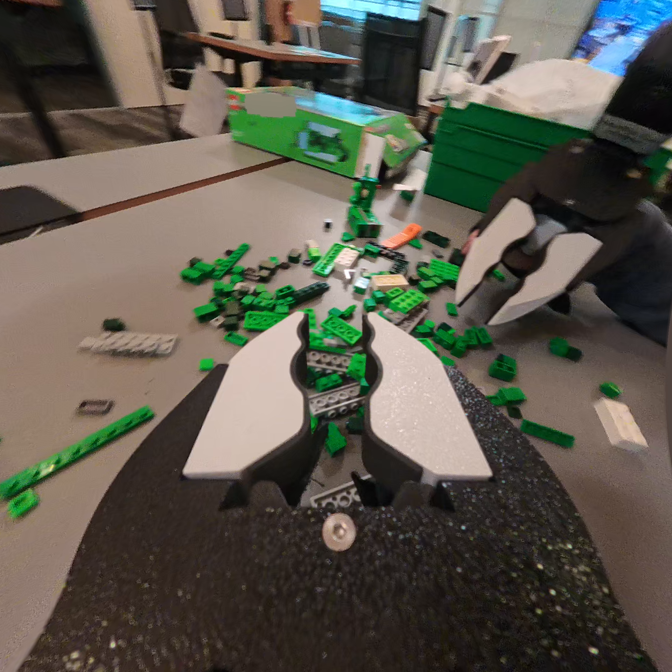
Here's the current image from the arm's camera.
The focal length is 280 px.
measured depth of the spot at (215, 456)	66 millimetres.
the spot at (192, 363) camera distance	193 millimetres.
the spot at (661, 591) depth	141 millimetres.
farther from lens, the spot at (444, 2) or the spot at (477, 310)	The spot at (444, 2).
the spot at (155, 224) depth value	304 millimetres.
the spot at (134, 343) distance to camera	188 millimetres.
